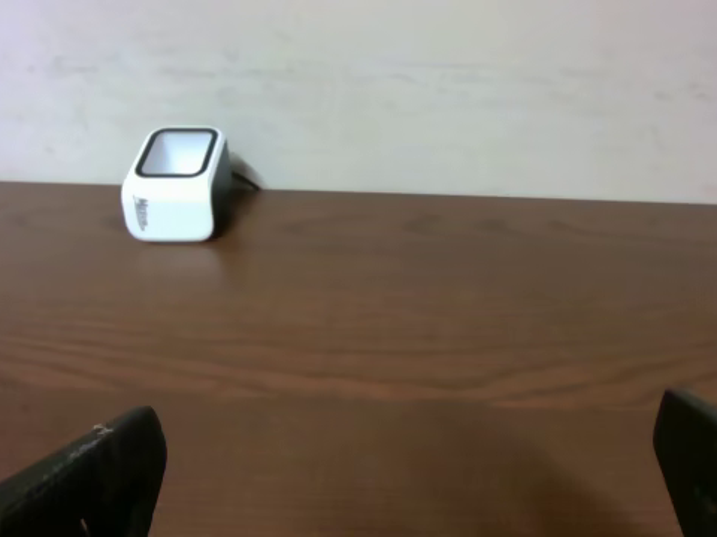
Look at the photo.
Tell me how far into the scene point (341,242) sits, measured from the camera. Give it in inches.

I'd estimate 19.7in.

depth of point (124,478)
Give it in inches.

Estimated at 3.3in.

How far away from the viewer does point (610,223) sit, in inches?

20.8in or so.

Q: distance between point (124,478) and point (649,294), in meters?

The distance is about 0.439m.

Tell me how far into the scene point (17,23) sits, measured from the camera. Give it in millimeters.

About 561mm.

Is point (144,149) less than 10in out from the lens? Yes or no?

No

